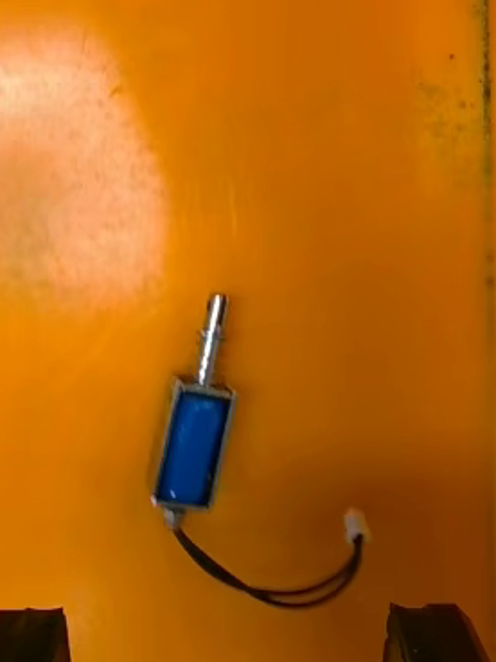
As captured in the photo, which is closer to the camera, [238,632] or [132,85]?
[132,85]

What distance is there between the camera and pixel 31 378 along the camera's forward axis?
0.595 ft

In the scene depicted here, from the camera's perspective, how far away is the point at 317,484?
0.19 meters

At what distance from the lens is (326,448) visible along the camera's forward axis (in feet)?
0.63

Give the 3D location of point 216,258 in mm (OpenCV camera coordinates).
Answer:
(-8, -19, 181)

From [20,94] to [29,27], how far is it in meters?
0.02

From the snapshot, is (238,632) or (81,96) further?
(238,632)

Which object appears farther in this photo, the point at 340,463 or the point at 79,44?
the point at 340,463

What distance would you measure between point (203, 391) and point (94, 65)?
3.33 inches

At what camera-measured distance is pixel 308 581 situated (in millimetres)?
198

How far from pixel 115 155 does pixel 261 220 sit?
40 millimetres

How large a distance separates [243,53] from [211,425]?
9.3cm

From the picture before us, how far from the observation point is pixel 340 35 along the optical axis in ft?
0.58

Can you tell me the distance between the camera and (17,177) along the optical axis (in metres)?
0.17

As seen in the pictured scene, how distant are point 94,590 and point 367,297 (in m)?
0.11

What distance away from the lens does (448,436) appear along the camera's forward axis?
0.642 ft

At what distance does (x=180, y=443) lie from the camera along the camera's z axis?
17.1cm

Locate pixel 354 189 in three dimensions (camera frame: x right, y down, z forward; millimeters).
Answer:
(28, -37, 182)

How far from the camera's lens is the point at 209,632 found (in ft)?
0.65

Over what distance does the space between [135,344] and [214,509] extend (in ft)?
0.16

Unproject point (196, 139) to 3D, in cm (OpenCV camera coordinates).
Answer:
(-1.3, -4.8, 17.6)
